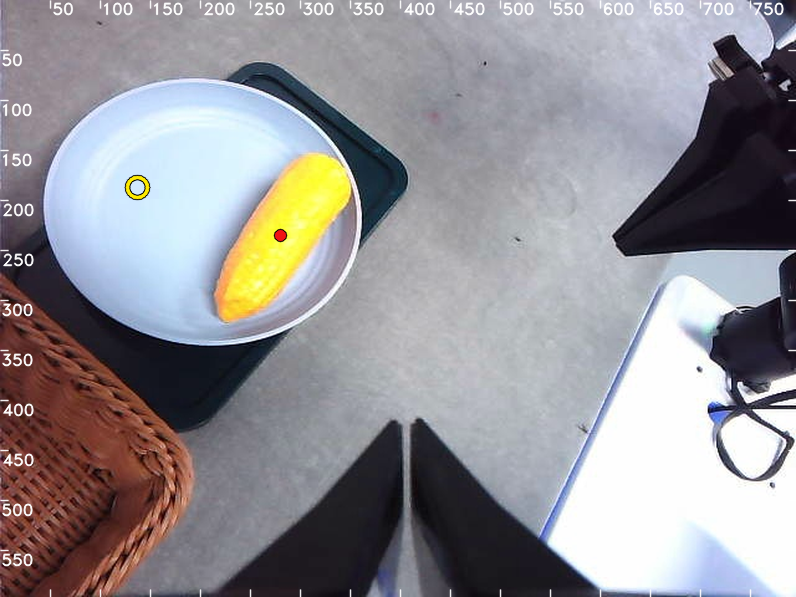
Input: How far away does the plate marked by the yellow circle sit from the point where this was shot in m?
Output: 0.400 metres
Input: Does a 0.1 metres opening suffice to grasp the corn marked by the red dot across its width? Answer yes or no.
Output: Yes
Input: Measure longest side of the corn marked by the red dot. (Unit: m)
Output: 0.140 metres
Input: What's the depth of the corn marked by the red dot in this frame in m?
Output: 0.374 metres
